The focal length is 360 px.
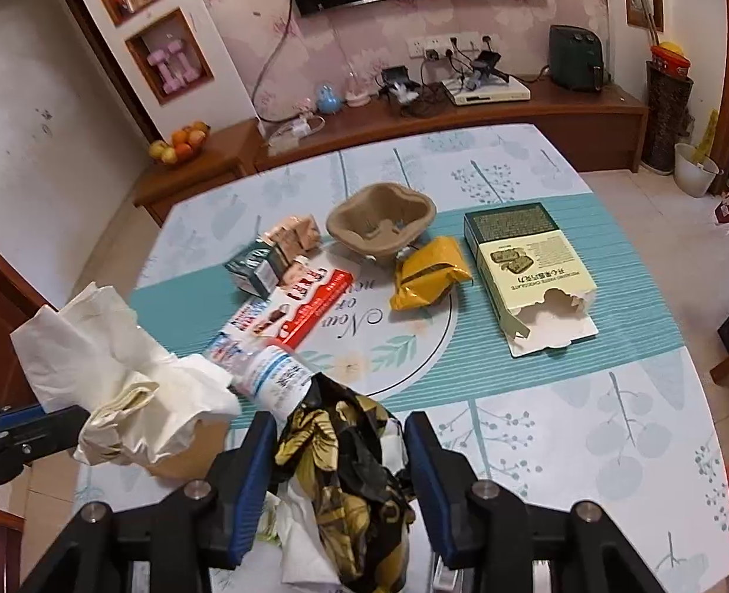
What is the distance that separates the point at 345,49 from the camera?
1.299m

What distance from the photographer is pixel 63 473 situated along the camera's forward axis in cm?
100.6

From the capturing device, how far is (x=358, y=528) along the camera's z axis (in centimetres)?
8.0

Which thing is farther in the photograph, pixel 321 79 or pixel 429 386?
pixel 321 79

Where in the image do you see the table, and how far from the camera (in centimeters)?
(545, 439), 23.2 centimeters

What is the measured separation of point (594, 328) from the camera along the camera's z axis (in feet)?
0.890

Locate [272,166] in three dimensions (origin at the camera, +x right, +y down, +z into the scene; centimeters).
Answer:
(-35.1, -51.4, 131.4)

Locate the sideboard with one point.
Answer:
[545, 115]

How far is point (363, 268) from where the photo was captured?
38.3 centimetres

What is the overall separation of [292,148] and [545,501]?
1.362 meters

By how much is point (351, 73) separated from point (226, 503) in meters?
1.680

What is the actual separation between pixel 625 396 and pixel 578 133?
1.444 m

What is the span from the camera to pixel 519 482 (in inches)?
8.55

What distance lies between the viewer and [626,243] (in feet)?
1.068

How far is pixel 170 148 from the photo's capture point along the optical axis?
1.197 meters

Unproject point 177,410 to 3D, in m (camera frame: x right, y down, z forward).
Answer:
(-0.089, 0.053, 0.149)

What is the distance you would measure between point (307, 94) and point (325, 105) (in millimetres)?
125

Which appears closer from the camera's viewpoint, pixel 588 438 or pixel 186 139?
pixel 588 438

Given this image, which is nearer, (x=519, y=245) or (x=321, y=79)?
(x=519, y=245)
